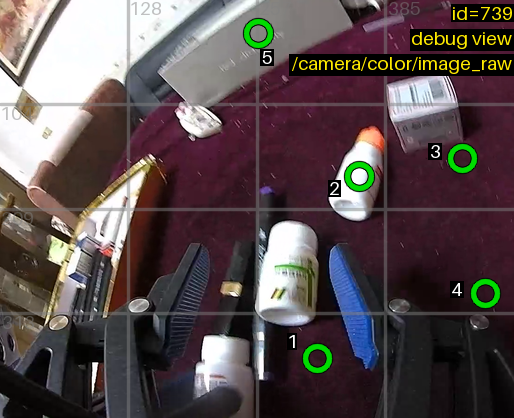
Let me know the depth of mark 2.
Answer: 16.8 cm
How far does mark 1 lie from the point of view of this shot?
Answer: 14.6 cm
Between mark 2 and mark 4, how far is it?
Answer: 10.3 cm
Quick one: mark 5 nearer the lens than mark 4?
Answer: no
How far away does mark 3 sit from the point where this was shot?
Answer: 14.7 cm
